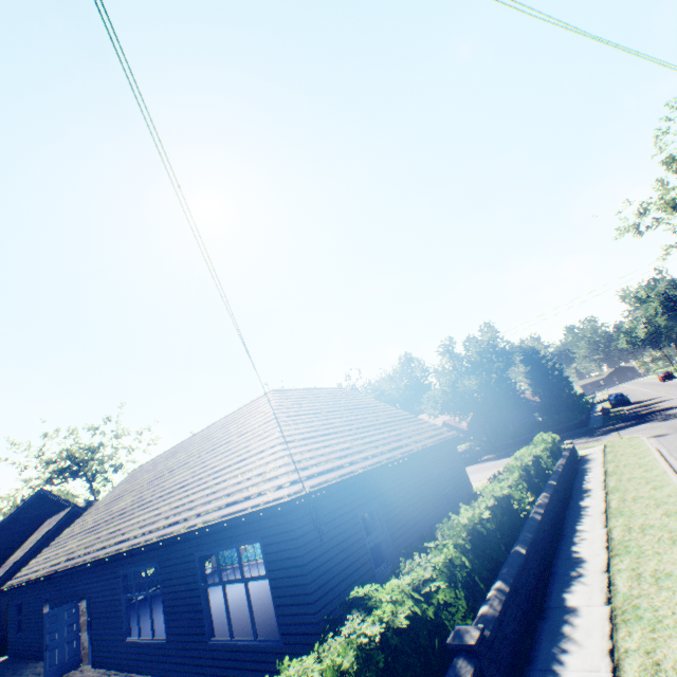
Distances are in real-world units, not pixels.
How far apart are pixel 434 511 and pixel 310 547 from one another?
587 cm

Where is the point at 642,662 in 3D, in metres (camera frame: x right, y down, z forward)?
(4.15, 4.43, 4.62)

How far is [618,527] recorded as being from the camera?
8.95 metres

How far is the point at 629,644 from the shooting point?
500 cm

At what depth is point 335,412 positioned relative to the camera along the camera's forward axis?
14219 mm

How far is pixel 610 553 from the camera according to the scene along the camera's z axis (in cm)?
775

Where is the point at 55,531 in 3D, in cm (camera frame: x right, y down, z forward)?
(-2307, 1574, 2759)

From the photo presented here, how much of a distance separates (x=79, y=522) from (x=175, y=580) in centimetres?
1616

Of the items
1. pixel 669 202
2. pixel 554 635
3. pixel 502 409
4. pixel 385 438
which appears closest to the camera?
pixel 554 635

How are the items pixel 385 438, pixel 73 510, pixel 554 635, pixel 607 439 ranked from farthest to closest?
pixel 73 510 > pixel 607 439 > pixel 385 438 > pixel 554 635

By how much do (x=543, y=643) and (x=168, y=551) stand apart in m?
9.53

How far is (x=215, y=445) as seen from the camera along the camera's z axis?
14.0 m

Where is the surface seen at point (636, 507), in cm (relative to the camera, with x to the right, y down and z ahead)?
(867, 491, 985)

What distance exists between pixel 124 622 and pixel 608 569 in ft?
46.3

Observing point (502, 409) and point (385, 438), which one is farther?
point (502, 409)

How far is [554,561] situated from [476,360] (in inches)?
1372

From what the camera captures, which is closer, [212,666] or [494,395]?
[212,666]

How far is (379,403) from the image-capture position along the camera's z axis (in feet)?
58.2

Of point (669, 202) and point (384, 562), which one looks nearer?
point (384, 562)

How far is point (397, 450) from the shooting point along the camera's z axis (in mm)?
11391

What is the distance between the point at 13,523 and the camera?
108ft

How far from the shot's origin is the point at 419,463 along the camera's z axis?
12.1 metres

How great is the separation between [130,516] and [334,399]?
32.0 feet
